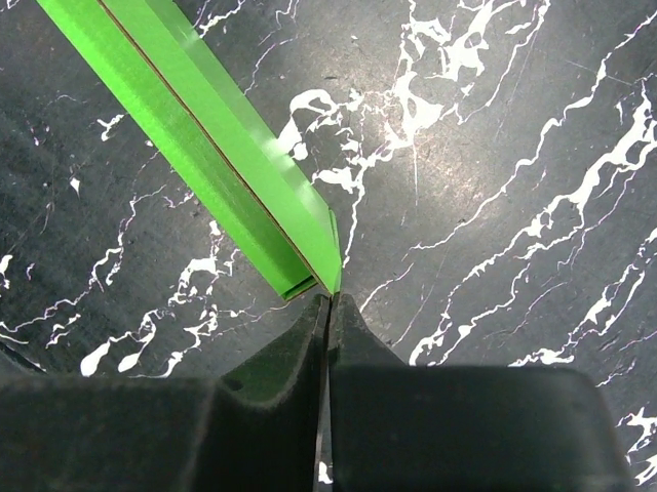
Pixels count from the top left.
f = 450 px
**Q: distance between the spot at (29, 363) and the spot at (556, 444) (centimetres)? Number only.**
29.2

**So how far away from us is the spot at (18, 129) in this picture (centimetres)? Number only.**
22.0

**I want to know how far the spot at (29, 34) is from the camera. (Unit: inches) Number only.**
8.2

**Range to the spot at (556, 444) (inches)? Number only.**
1.1

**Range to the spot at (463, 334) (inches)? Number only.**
9.9

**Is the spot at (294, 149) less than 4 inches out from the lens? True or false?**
false

